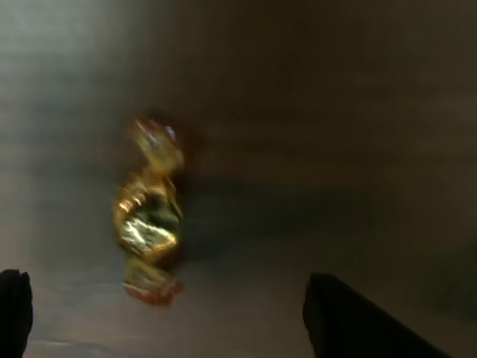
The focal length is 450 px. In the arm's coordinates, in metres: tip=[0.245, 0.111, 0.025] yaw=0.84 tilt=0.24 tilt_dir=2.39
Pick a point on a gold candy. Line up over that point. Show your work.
Gold candy: pixel (149, 213)
Where the gripper would land: (175, 216)
Gap right in the picture ≈ -0.008 m
Gap up in the picture ≈ 0.001 m
Picture right, in the arm's axes = (cos(yaw), sin(yaw)) = (cos(0.84), sin(0.84)) = (0.667, 0.745)
Picture up, in the arm's axes = (-sin(yaw), cos(yaw)) = (-0.745, 0.667)
Move = gap right × picture right + gap up × picture up = -0.008 × (0.667, 0.745) + 0.001 × (-0.745, 0.667) = (-0.006, -0.005) m
Goal = tip + move = (0.245, 0.111) + (-0.006, -0.005) = (0.239, 0.106) m
Distance to move = √((-0.006)² + (-0.005)²) = 0.008 m
Already lined up (within 0.02 m)? 0.008 < 0.02, so yes
